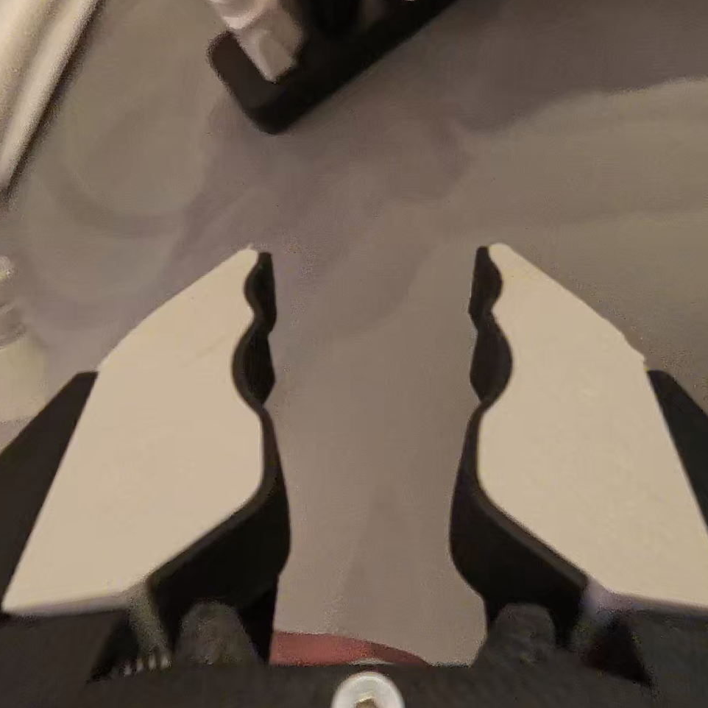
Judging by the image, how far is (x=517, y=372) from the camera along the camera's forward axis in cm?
9.0

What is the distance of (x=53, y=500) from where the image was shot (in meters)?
0.074

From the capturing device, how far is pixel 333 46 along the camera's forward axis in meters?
0.223

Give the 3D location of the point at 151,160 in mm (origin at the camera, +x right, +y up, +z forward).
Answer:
(-89, 89, 260)

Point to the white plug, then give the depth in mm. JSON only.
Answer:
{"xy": [247, 9], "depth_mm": 189}

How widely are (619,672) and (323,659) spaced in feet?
0.596

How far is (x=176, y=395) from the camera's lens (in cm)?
8.8

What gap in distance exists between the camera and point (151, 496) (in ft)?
0.244

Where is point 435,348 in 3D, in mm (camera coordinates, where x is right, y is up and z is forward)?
(32, 4, 227)

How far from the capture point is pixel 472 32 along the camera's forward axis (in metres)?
0.235

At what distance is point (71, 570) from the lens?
67 millimetres

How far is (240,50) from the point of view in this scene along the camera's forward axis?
0.230m
